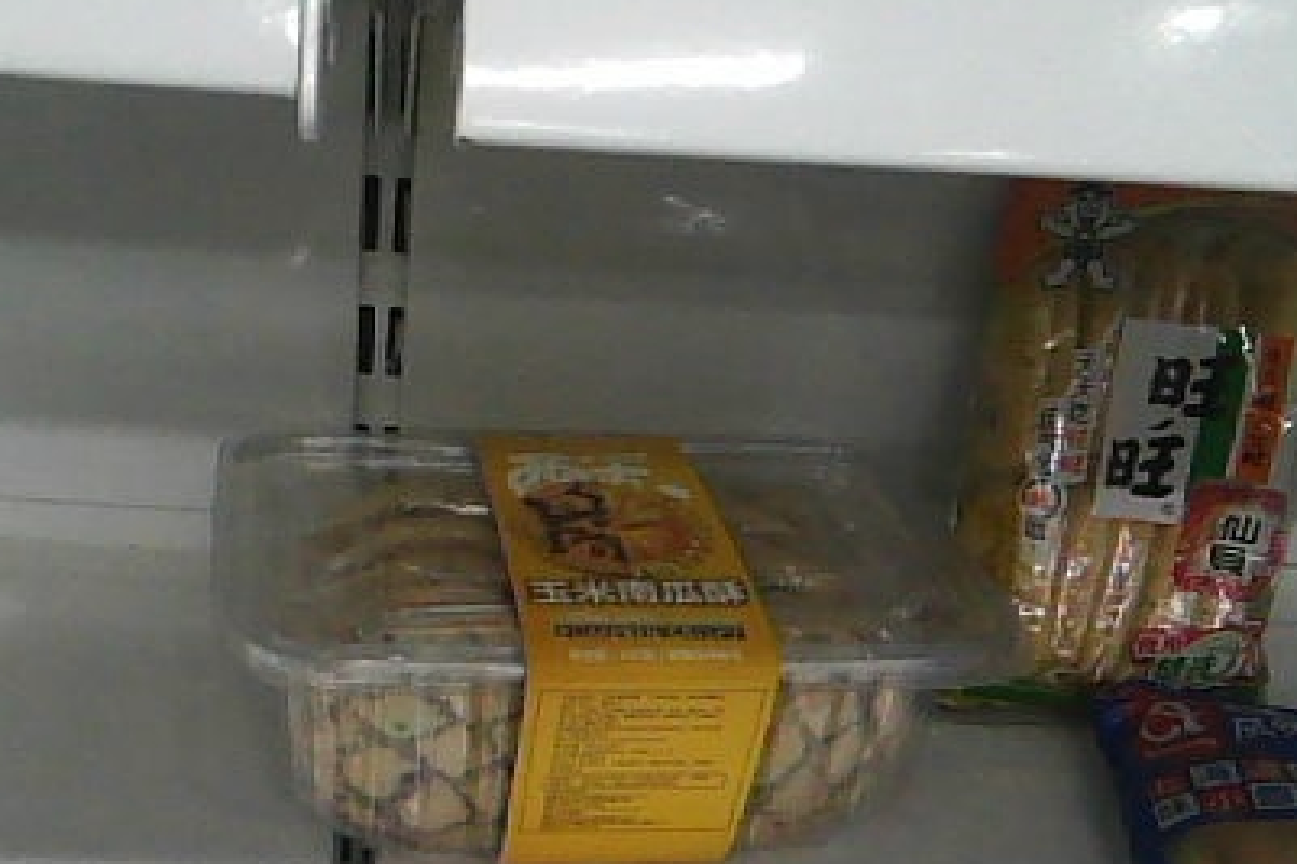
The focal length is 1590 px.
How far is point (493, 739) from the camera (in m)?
0.46
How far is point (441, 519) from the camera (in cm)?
50.7
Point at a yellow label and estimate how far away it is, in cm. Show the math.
Location: (651, 645)
Edges: (527, 653), (778, 639)
Size in pixels = √((778 - 527)² + (653 - 639)²) = 251 px
True size ≈ 7.3 cm
Depth = focal length · true size / size in pixels = 1590 · 7.3 / 251 = 46.2 cm
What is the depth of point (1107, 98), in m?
0.21
